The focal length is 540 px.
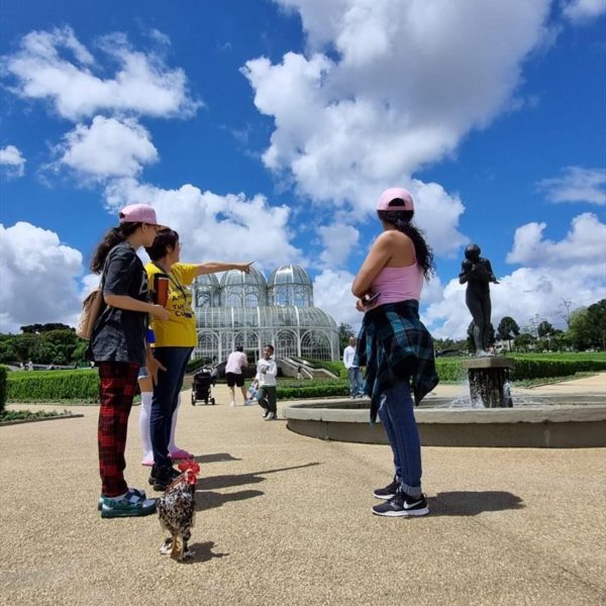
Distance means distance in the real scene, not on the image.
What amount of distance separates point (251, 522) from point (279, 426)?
17.1ft

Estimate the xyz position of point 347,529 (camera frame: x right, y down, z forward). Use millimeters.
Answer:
(215, 1086, 2576)

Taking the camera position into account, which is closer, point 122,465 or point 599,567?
point 599,567

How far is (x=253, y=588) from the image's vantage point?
194cm

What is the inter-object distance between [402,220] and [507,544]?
5.76 ft

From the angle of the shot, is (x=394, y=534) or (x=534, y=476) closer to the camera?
(x=394, y=534)

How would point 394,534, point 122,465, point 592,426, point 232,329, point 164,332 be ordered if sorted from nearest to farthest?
point 394,534 → point 122,465 → point 164,332 → point 592,426 → point 232,329

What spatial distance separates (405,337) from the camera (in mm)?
2875

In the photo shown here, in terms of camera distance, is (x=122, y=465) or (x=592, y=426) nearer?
(x=122, y=465)

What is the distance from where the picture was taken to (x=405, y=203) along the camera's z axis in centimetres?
314

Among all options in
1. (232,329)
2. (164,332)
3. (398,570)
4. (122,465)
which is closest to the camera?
(398,570)

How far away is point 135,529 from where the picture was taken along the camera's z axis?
2.70 meters

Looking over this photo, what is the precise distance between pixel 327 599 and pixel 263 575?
32cm

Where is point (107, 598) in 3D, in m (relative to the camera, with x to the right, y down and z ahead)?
(-0.69, 1.04, 1.90)

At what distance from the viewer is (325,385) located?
1730 cm

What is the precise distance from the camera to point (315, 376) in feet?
117

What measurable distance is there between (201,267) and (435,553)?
274cm

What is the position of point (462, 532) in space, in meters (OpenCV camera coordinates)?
(0.74, 1.07, 2.51)

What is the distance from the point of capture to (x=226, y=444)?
5.94 m

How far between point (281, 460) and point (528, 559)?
2.77 m

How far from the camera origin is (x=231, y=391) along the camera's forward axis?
13.6 m

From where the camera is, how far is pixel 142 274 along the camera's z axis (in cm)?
315

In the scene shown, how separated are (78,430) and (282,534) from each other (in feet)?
20.8
